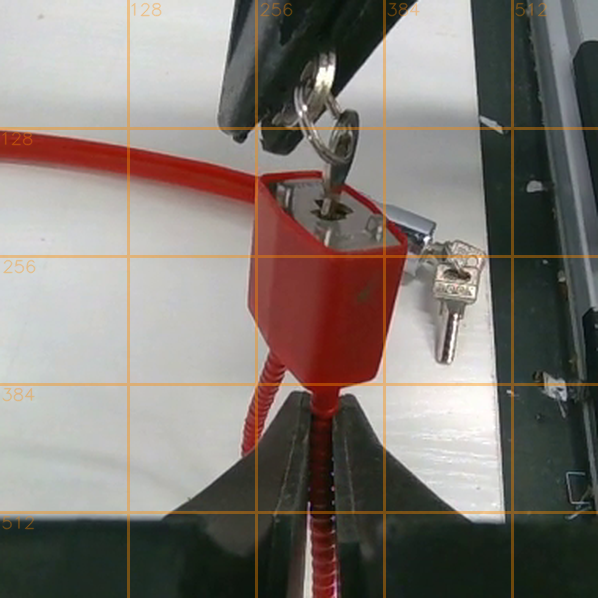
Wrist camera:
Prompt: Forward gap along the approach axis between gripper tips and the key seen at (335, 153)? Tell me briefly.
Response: 1.1 cm more.

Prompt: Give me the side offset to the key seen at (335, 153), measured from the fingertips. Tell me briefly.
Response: 0.4 cm to the right or so.

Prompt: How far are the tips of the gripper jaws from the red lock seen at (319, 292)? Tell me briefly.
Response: Something like 5.2 cm.

